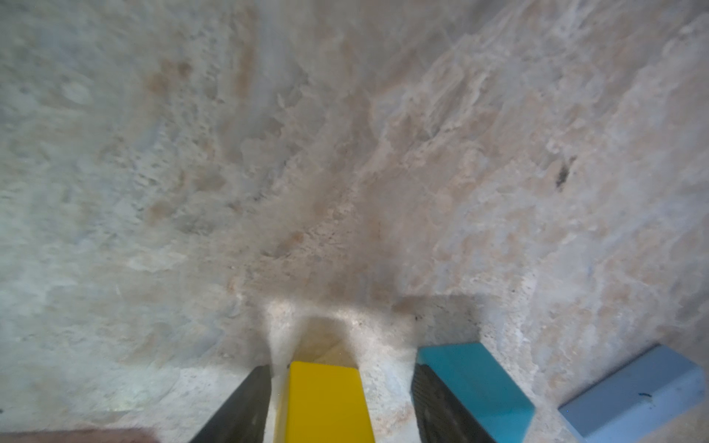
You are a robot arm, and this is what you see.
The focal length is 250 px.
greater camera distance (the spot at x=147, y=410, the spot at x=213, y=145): the spot at x=147, y=410
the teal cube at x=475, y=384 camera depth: 9.1 centimeters
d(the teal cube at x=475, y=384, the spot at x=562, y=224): 6.6 centimeters
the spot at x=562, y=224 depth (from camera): 9.5 centimeters
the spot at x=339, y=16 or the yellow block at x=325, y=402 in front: the spot at x=339, y=16
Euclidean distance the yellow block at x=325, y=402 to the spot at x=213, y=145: 8.6 centimeters
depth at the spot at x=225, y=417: 6.8 centimeters
